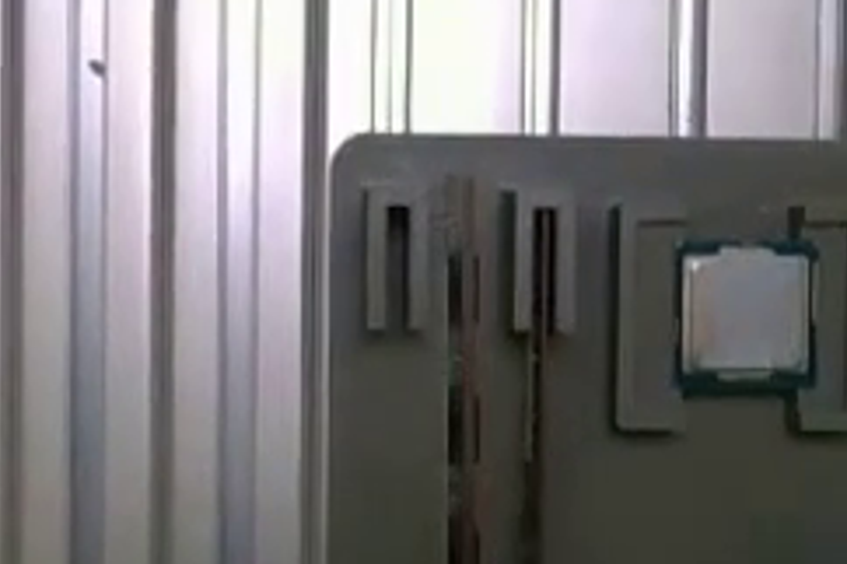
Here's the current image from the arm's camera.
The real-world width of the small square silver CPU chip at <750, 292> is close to 3 centimetres.
